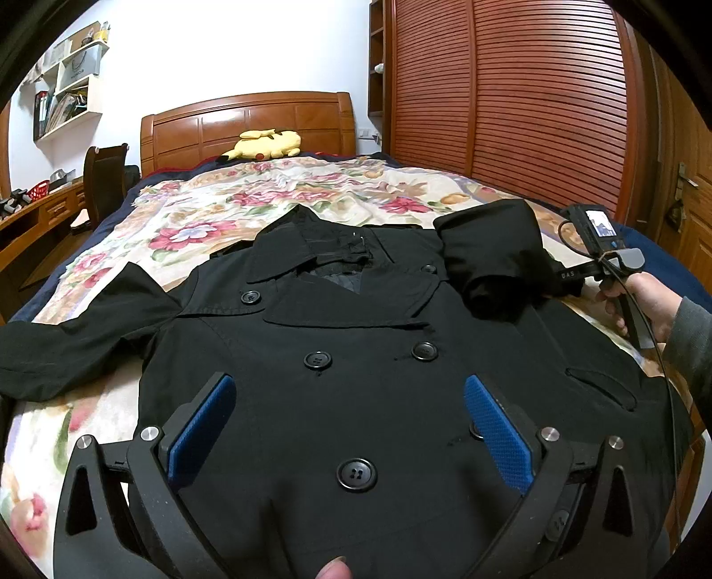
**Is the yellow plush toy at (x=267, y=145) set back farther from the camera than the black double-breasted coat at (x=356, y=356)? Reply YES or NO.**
YES.

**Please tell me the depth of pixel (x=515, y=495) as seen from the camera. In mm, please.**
Approximately 108 mm.

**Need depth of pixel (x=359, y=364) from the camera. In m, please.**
Approximately 0.225 m.

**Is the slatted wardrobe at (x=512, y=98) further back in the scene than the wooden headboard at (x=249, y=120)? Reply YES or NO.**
NO.

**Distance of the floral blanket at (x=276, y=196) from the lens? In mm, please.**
Approximately 777 mm.

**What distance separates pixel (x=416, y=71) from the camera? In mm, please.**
Approximately 1057 mm.

